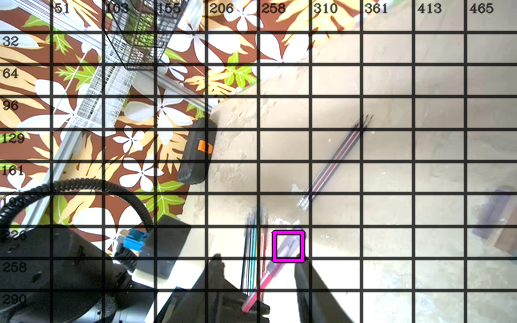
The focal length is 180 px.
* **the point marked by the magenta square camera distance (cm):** 12
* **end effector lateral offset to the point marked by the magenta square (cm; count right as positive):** +2
